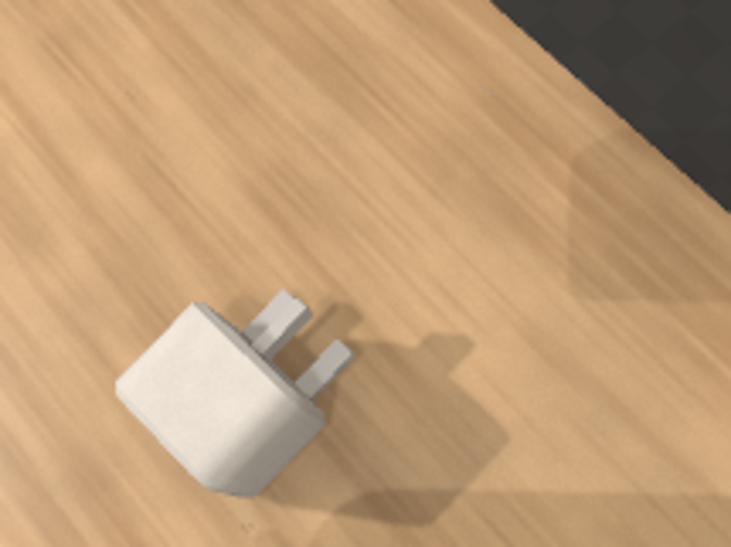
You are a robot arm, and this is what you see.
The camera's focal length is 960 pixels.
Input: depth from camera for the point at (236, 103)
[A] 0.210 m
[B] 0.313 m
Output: [B]
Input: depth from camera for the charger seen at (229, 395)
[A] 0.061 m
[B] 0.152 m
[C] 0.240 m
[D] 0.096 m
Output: [C]
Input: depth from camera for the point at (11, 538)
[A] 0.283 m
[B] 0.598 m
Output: [A]
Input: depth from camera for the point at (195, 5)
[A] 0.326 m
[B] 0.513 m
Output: [A]
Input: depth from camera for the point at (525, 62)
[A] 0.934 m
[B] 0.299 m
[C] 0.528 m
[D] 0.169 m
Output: [B]
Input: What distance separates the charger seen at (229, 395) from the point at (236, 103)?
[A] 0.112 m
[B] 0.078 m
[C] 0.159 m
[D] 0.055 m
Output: [A]
